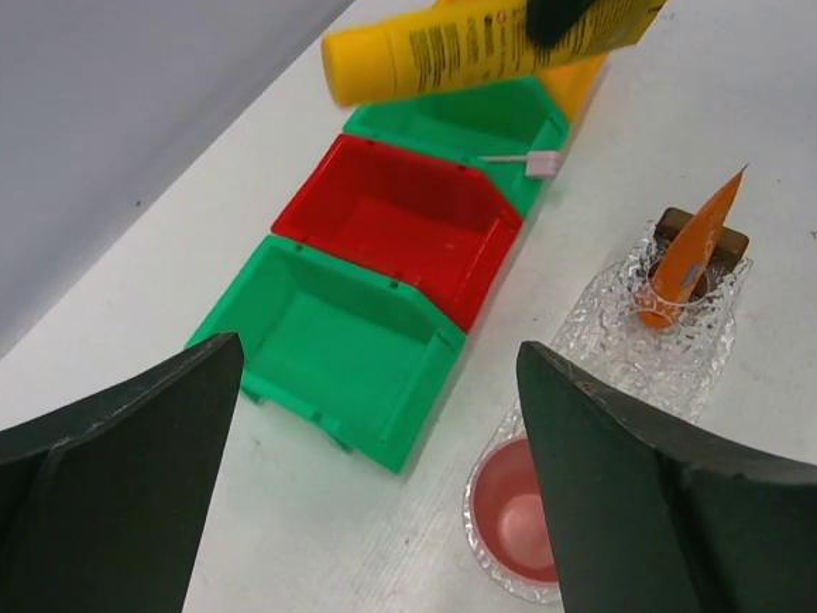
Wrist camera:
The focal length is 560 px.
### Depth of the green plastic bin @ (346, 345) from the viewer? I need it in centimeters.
The depth is 48.2 cm.

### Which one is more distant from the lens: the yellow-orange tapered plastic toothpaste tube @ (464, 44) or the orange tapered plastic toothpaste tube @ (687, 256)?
The orange tapered plastic toothpaste tube is the more distant one.

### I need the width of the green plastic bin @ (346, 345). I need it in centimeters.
Somewhere near 11.5 cm.

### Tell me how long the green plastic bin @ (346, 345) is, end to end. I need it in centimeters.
18.4 cm, roughly.

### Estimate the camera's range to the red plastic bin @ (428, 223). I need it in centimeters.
53.2 cm, roughly.

